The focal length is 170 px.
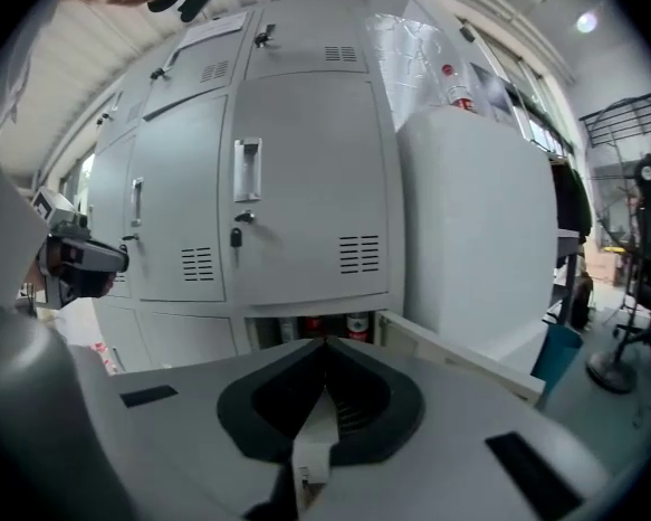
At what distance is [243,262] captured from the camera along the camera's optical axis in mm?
263

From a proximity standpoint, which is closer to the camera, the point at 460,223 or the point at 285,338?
the point at 460,223

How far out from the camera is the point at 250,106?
9.03 inches

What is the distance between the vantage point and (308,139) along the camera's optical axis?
0.802ft

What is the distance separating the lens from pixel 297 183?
253 mm

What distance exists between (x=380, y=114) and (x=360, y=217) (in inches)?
8.08

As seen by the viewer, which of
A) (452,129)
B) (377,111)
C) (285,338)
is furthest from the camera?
(285,338)

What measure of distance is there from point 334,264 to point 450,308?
210 millimetres

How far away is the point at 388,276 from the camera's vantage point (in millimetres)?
283

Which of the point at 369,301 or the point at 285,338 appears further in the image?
the point at 285,338

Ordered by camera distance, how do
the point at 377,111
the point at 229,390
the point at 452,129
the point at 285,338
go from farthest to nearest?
1. the point at 285,338
2. the point at 377,111
3. the point at 452,129
4. the point at 229,390

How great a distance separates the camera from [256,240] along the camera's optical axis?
0.26 metres

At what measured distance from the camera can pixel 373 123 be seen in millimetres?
246

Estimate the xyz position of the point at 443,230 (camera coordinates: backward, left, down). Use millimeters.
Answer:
(-243, -195, -48)

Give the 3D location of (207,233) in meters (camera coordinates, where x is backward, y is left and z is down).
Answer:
(-0.260, 0.209, -0.047)

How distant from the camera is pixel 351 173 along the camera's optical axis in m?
0.26

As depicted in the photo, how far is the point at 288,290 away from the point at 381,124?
1.106 feet

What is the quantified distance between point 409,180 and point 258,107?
0.32 meters

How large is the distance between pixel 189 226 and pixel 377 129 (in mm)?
385

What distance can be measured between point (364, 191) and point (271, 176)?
153mm

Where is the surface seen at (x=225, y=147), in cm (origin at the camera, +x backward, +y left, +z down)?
(-24.3, 18.2, -20.5)

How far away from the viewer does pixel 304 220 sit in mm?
261

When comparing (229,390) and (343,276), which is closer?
(229,390)
